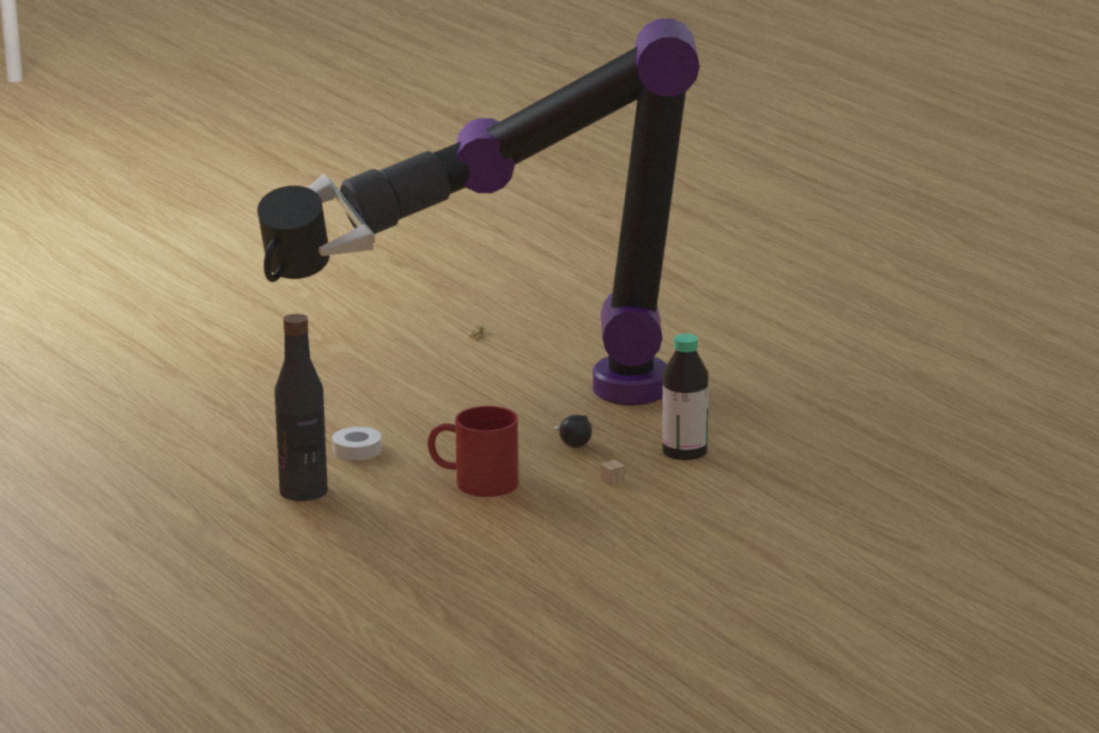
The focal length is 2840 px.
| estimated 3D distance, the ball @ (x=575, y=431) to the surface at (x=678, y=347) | 0.2 m |
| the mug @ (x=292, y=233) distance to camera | 3.6 m |
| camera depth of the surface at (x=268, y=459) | 3.6 m |
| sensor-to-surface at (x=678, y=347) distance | 3.5 m |
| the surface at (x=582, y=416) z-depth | 3.6 m |
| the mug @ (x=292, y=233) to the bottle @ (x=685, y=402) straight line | 0.6 m |
